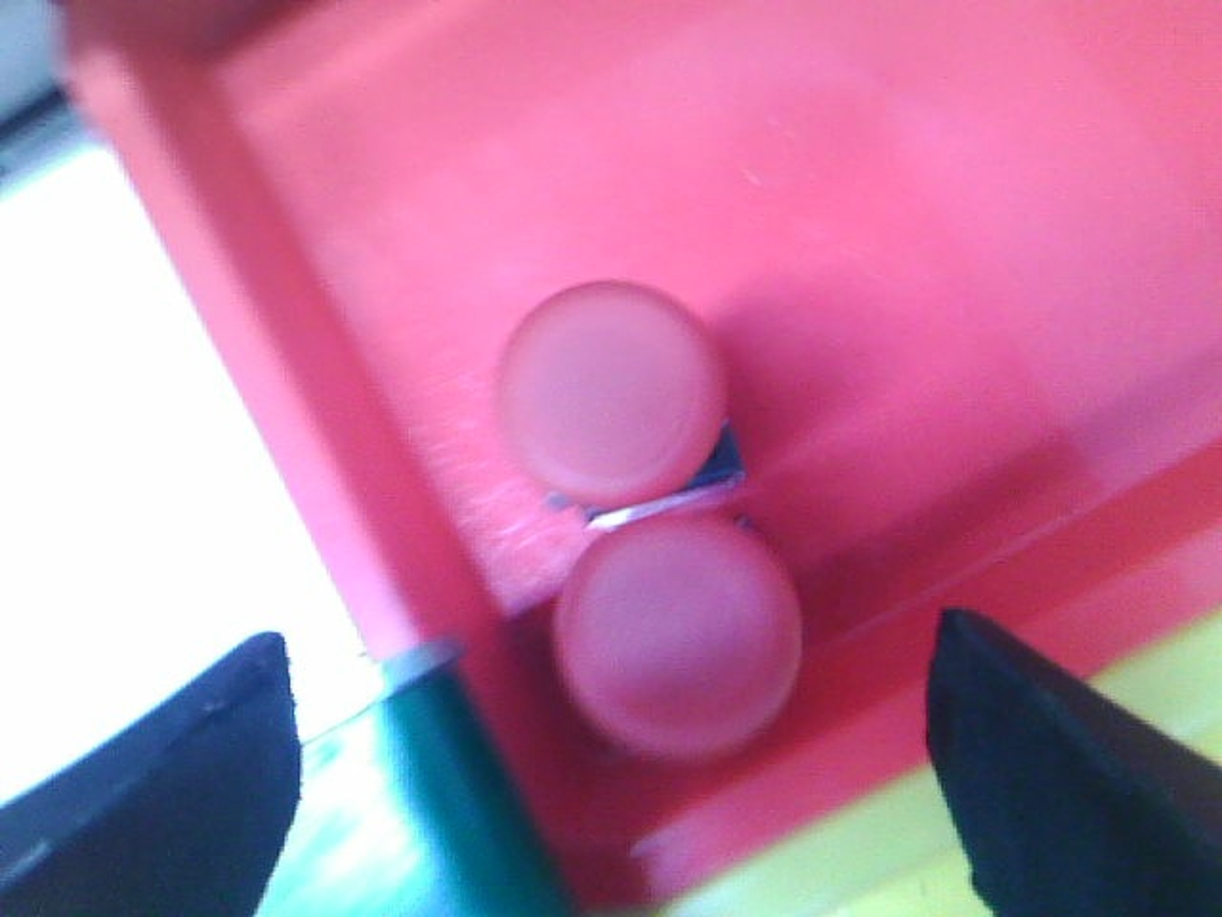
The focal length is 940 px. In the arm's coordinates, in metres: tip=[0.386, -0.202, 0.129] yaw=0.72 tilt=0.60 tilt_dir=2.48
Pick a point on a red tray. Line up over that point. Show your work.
Red tray: at (936, 218)
Spot straight below the gripper: (654, 685)
Offset right in the picture ≈ 0.063 m
Offset up in the picture ≈ 0.104 m
Picture right, in the arm's axes = (cos(yaw), sin(yaw)) = (cos(0.72), sin(0.72)) = (0.752, 0.659)
Picture up, in the arm's axes = (-sin(yaw), cos(yaw)) = (-0.659, 0.752)
Move = offset right * picture right + offset up * picture up = 0.063 * (0.752, 0.659) + 0.104 * (-0.659, 0.752) = (-0.021, 0.120) m
Goal = tip + move = (0.386, -0.202) + (-0.021, 0.120) = (0.365, -0.082) m
Length of the move = sqrt((-0.021)^2 + 0.120^2) = 0.122 m
Lined up already (within 0.02 m)? 0.122 >= 0.02, so no
